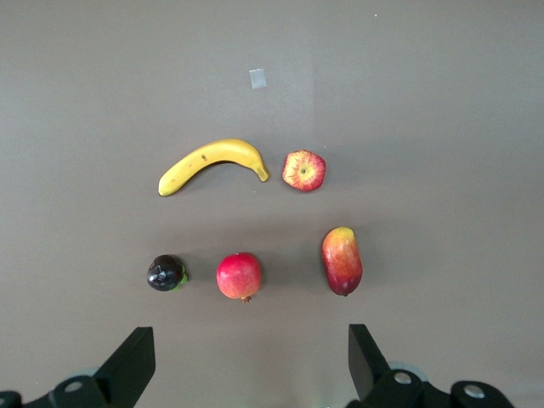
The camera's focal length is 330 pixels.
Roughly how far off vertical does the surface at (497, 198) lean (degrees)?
90°.
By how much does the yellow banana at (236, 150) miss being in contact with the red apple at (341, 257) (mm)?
141 millimetres.
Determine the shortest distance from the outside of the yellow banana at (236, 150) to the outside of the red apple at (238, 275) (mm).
121 millimetres.
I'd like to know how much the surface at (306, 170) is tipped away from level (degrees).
6°.
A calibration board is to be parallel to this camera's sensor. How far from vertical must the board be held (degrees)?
79°.
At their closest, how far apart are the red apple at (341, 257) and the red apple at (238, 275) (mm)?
108 millimetres.
